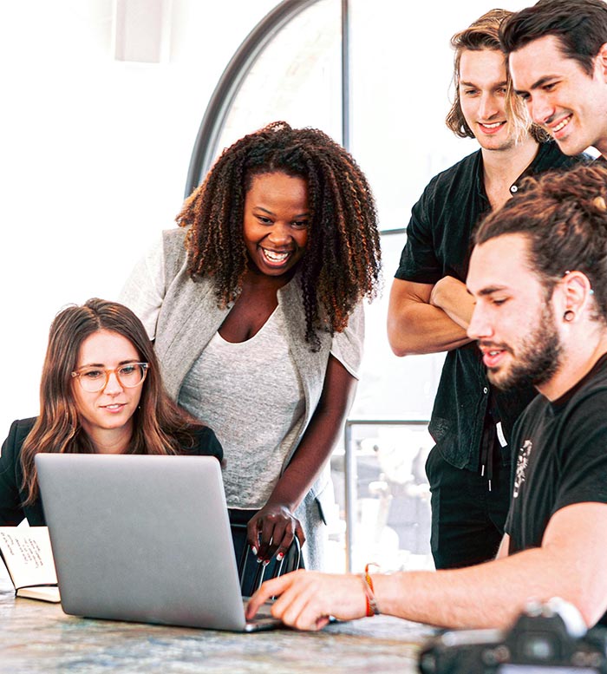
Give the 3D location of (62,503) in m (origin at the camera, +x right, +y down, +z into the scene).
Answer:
(-0.36, 0.25, 1.59)

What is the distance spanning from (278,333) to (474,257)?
82 cm

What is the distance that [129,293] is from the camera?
94.7 inches

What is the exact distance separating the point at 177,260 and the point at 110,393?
0.35 metres

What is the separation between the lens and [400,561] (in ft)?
15.1

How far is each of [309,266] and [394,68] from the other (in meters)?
2.48

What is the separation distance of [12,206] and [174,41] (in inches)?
41.7

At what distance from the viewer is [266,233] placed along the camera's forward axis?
225 cm

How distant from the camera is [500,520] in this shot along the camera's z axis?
80.3 inches

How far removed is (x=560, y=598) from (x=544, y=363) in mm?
356

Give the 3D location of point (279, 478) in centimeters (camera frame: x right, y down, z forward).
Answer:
(-5, 31, 230)

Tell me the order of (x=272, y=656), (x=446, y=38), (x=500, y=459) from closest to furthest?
(x=272, y=656) < (x=500, y=459) < (x=446, y=38)

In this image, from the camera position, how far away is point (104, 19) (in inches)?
185

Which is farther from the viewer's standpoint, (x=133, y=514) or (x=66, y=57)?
(x=66, y=57)

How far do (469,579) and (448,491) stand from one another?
2.60 ft

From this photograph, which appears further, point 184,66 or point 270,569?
point 184,66

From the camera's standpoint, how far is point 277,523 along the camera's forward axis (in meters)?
2.01

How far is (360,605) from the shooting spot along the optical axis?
1.39 m

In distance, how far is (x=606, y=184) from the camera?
1.55m

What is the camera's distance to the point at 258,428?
2.31 meters

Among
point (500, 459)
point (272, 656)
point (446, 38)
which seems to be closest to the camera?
point (272, 656)

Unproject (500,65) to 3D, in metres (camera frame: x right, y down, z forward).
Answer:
(0.39, -0.53, 2.05)
